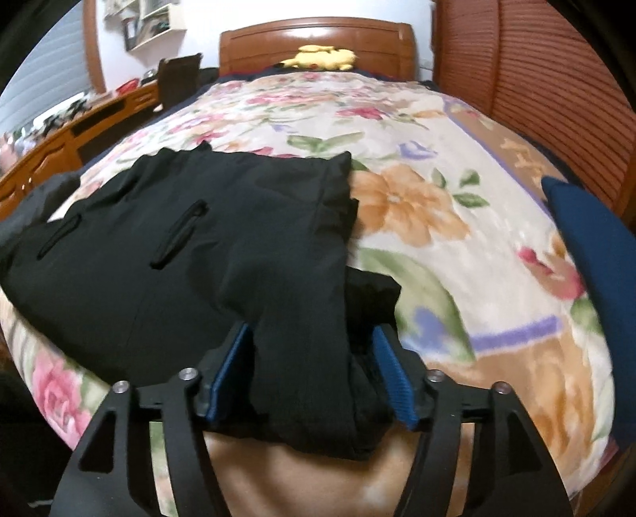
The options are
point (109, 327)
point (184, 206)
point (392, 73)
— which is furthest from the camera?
point (392, 73)

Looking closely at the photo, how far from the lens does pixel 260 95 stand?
2.975ft

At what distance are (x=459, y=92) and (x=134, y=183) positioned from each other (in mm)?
1387

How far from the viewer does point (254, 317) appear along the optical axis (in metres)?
0.12

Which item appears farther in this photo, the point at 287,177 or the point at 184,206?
the point at 287,177

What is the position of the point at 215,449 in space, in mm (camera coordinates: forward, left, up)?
(93, 50, -97)

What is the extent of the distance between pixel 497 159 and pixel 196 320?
0.48 metres

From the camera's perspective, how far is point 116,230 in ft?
0.63

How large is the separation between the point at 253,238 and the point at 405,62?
1.91 metres

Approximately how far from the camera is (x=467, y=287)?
0.543ft

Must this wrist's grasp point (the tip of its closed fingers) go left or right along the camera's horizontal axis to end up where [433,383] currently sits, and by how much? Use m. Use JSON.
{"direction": "right", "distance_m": 0.038}

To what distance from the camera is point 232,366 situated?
8.1 centimetres

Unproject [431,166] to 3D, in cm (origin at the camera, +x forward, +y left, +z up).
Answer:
(31.4, -18.0, 14.4)

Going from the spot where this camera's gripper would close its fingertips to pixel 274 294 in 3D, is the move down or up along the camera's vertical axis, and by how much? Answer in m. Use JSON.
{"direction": "up", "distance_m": 0.021}

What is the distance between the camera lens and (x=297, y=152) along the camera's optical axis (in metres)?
0.37

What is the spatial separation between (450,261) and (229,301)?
0.581 ft

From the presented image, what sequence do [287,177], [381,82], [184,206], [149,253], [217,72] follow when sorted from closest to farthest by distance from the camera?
[149,253]
[184,206]
[287,177]
[381,82]
[217,72]

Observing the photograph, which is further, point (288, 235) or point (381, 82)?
point (381, 82)

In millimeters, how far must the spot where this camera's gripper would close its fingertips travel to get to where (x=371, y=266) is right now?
78

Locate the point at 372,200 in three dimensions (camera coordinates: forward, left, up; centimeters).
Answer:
(25.3, -6.7, 6.8)

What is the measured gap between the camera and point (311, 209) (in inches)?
6.60

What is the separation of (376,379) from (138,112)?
2.05m

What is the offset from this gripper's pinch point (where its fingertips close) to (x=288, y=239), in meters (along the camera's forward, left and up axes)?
(0.018, 0.015, 0.051)

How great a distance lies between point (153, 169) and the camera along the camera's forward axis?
0.855ft

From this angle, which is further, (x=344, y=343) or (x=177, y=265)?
(x=177, y=265)

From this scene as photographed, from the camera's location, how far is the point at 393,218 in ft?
0.76

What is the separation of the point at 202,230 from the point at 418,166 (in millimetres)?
300
